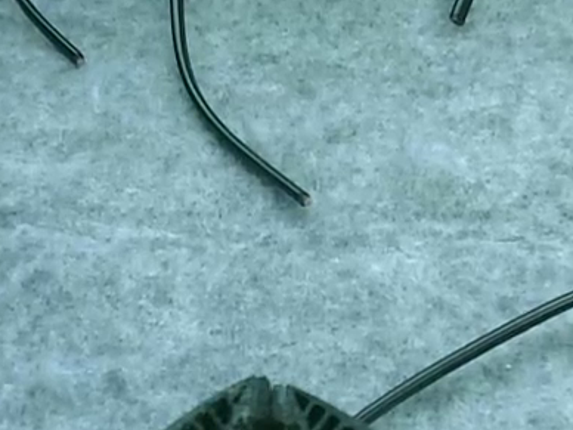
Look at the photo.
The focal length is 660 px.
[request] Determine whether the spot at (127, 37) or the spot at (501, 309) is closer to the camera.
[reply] The spot at (501, 309)
